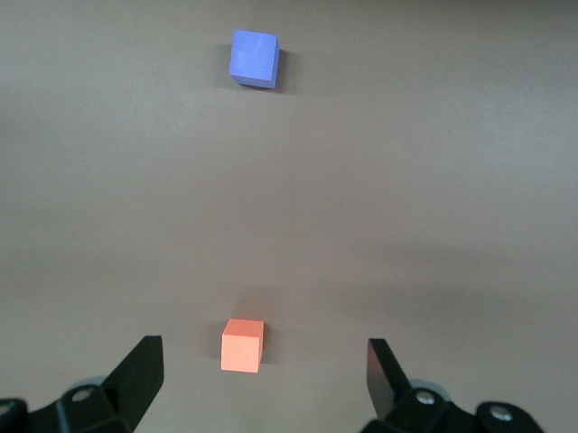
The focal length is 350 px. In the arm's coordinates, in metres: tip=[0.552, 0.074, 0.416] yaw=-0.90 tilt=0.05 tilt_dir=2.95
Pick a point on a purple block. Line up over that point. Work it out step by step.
Purple block: pixel (254, 59)
Where the gripper would land: (292, 215)
Gap right in the picture: about -0.049 m
Gap up in the picture: about 0.229 m
Picture right, in the arm's axes = (cos(yaw), sin(yaw)) = (cos(-0.90), sin(-0.90)) = (0.622, -0.783)
Picture up, in the arm's axes = (-sin(yaw), cos(yaw)) = (0.783, 0.622)
Move = gap right * picture right + gap up * picture up = -0.049 * (0.622, -0.783) + 0.229 * (0.783, 0.622) = (0.149, 0.181) m
Target = tip + move = (0.552, 0.074) + (0.149, 0.181) = (0.701, 0.255) m
Distance to move = sqrt(0.149^2 + 0.181^2) = 0.234 m
Lined up before the move (within 0.02 m)? 0.234 >= 0.02, so no
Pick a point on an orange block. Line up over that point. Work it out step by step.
Orange block: pixel (242, 345)
Where the gripper would land: (292, 215)
Gap right in the picture: about -0.080 m
Gap up in the picture: about -0.201 m
Picture right, in the arm's axes = (cos(yaw), sin(yaw)) = (cos(-0.90), sin(-0.90)) = (0.622, -0.783)
Picture up, in the arm's axes = (-sin(yaw), cos(yaw)) = (0.783, 0.622)
Move = gap right * picture right + gap up * picture up = -0.080 * (0.622, -0.783) + (-0.201) * (0.783, 0.622) = (-0.207, -0.062) m
Target = tip + move = (0.552, 0.074) + (-0.207, -0.062) = (0.345, 0.012) m
Distance to move = sqrt((-0.207)^2 + (-0.062)^2) = 0.216 m
Lined up before the move (within 0.02 m)? 0.216 >= 0.02, so no
